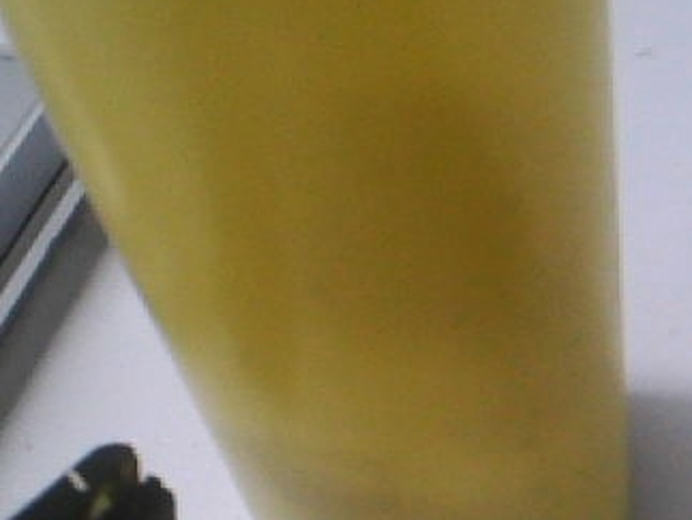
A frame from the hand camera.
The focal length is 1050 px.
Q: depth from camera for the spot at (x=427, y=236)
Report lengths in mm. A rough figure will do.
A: It's roughly 104 mm from the lens.
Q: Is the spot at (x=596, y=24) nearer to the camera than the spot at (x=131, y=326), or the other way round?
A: The spot at (x=596, y=24) is nearer the lens.
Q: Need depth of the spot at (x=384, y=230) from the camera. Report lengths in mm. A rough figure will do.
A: Estimated at 103 mm.
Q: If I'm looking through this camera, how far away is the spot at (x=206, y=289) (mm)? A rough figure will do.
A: I'd estimate 112 mm.
